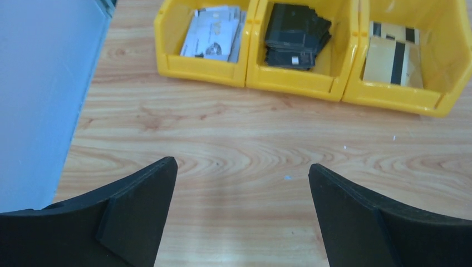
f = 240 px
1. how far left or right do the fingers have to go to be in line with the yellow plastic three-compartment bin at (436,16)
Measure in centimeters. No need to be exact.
Right by 26 centimetres
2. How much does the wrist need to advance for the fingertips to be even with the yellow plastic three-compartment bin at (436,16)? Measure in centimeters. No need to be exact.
Approximately 25 centimetres
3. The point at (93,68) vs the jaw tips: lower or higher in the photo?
Higher
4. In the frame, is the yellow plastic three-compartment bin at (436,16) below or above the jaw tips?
Above
